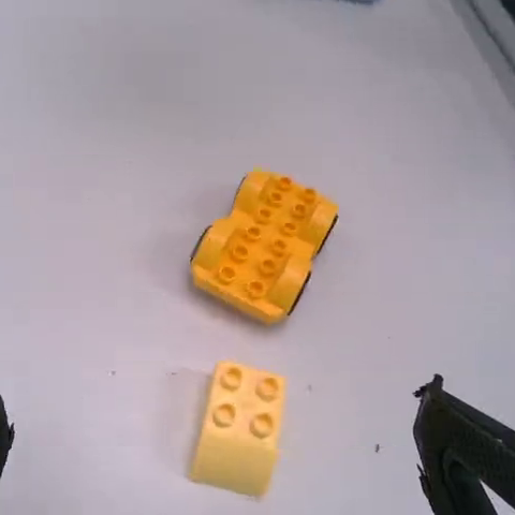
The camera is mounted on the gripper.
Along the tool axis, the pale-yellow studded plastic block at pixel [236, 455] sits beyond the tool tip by 0.048 m.
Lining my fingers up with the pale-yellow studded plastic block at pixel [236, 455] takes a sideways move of 0.010 m to the right.
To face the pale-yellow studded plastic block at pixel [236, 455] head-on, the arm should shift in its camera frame down.
